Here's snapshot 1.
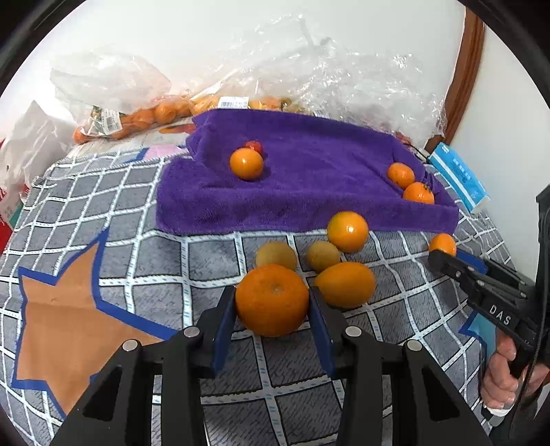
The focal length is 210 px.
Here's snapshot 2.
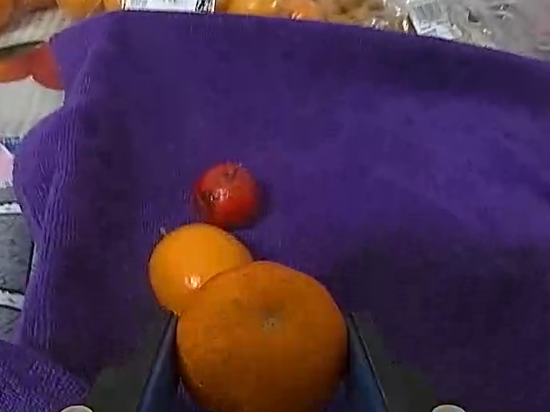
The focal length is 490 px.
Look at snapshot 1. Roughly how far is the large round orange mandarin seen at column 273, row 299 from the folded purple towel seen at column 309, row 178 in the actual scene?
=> around 16.4 cm
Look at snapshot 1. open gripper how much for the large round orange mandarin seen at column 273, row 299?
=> around 3.7 cm
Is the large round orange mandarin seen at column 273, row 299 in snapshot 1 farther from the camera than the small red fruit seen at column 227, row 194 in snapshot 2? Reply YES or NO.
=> NO
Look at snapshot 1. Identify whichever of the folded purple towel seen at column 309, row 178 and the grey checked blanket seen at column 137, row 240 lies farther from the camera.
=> the folded purple towel
